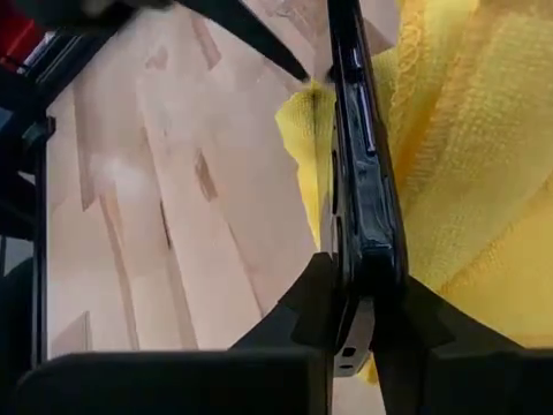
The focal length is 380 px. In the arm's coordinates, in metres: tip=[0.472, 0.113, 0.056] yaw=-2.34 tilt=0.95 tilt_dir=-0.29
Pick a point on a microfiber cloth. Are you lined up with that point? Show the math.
Microfiber cloth: pixel (539, 138)
Going straight down, the gripper lands at: (419, 305)
Offset right in the image ≈ 0.055 m
Offset up in the image ≈ 0.046 m
Image right, in the arm's axes = (cos(yaw), sin(yaw)) = (cos(-2.34), sin(-2.34)) = (-0.696, -0.718)
Image up, in the arm's axes = (-sin(yaw), cos(yaw)) = (0.718, -0.696)
Move = offset right × image right + offset up × image up = 0.055 × (-0.696, -0.718) + 0.046 × (0.718, -0.696) = (-0.005, -0.072) m
New position = tip + move = (0.472, 0.113) + (-0.005, -0.072) = (0.467, 0.041) m
Distance to move = √((-0.005)² + (-0.072)²) = 0.072 m
Lined up (within 0.02 m)? 0.072 ≥ 0.02, so no
